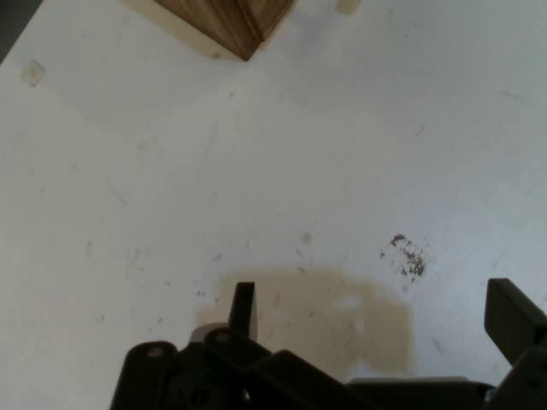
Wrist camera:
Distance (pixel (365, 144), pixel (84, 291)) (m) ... 0.276
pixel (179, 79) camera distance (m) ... 0.468
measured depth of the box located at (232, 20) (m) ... 0.391
